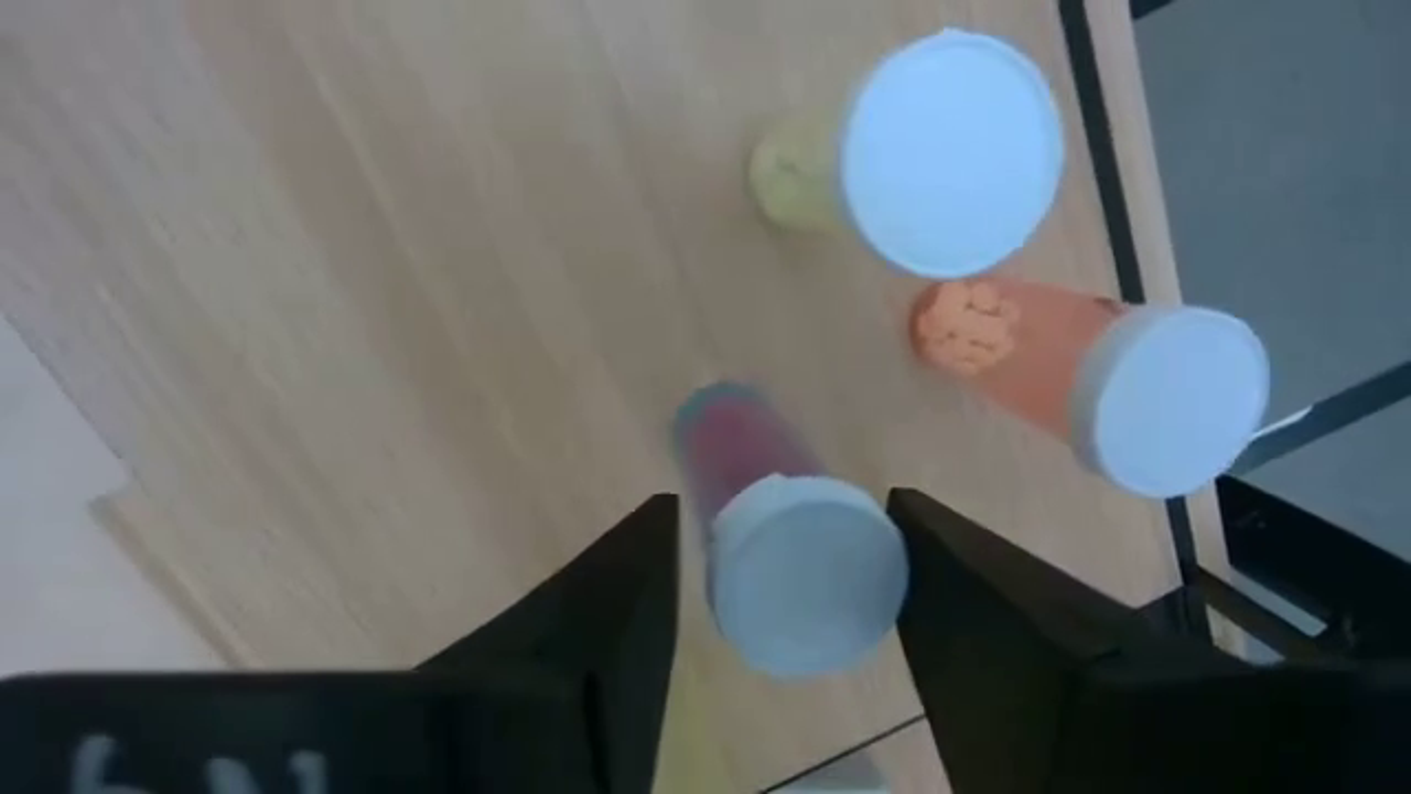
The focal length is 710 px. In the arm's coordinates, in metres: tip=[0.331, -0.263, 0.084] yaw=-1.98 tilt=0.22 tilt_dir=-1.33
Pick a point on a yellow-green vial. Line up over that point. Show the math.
Yellow-green vial: pixel (949, 151)
Spot straight below the gripper: (782, 522)
Offset right in the image ≈ 0.011 m
Offset up in the image ≈ 0.052 m
Image right, in the arm's axes = (cos(yaw), sin(yaw)) = (cos(-1.98), sin(-1.98)) = (-0.398, -0.917)
Image up, in the arm's axes = (-sin(yaw), cos(yaw)) = (0.917, -0.398)
Move = offset right × image right + offset up × image up = 0.011 × (-0.398, -0.917) + 0.052 × (0.917, -0.398) = (0.043, -0.031) m
Target = tip + move = (0.331, -0.263) + (0.043, -0.031) = (0.374, -0.294) m
Length of the move = √(0.043² + (-0.031)²) = 0.053 m
Already lined up (within 0.02 m)? 0.053 ≥ 0.02, so no
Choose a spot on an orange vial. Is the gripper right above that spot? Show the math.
Orange vial: pixel (1094, 387)
Spot straight below the gripper: (782, 522)
Offset right in the image ≈ 0.037 m
Offset up in the image ≈ 0.023 m
Image right, in the arm's axes = (cos(yaw), sin(yaw)) = (cos(-1.98), sin(-1.98)) = (-0.398, -0.917)
Image up, in the arm's axes = (-sin(yaw), cos(yaw)) = (0.917, -0.398)
Move = offset right × image right + offset up × image up = 0.037 × (-0.398, -0.917) + 0.023 × (0.917, -0.398) = (0.006, -0.043) m
Target = tip + move = (0.331, -0.263) + (0.006, -0.043) = (0.337, -0.306) m
Length of the move = √(0.006² + (-0.043)²) = 0.043 m
Lined up (within 0.02 m)? 0.043 ≥ 0.02, so no
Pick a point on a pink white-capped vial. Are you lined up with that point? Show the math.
Pink white-capped vial: pixel (770, 530)
Spot straight below the gripper: (782, 522)
Offset right in the image ≈ -0.007 m
Offset up in the image ≈ 0.006 m
Image right, in the arm's axes = (cos(yaw), sin(yaw)) = (cos(-1.98), sin(-1.98)) = (-0.398, -0.917)
Image up, in the arm's axes = (-sin(yaw), cos(yaw)) = (0.917, -0.398)
Move = offset right × image right + offset up × image up = -0.007 × (-0.398, -0.917) + 0.006 × (0.917, -0.398) = (0.008, 0.004) m
Target = tip + move = (0.331, -0.263) + (0.008, 0.004) = (0.339, -0.259) m
Length of the move = √(0.008² + 0.004²) = 0.009 m
Lined up (within 0.02 m)? 0.009 < 0.02, so yes
